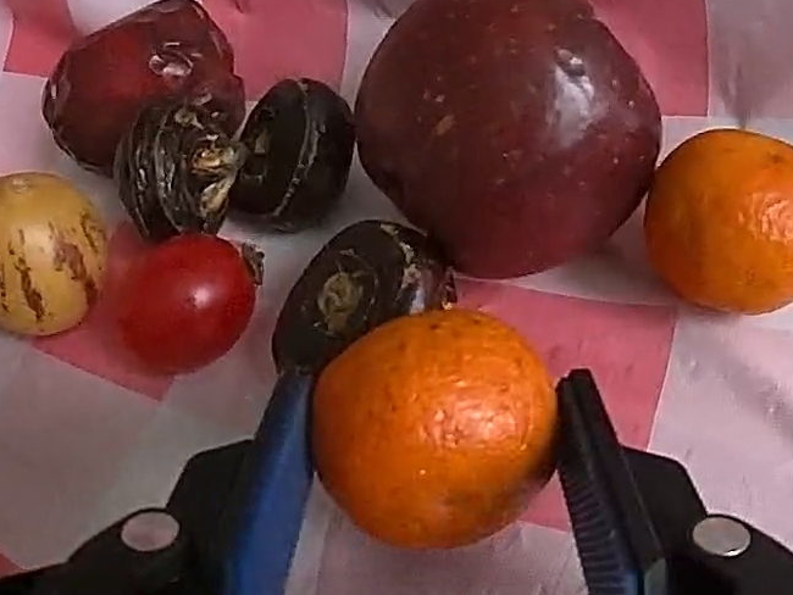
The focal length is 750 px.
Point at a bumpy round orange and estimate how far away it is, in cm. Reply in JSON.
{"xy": [433, 427], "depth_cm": 10.1}
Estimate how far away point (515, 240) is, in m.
0.15
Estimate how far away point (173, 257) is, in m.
0.17
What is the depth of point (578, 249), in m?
0.15
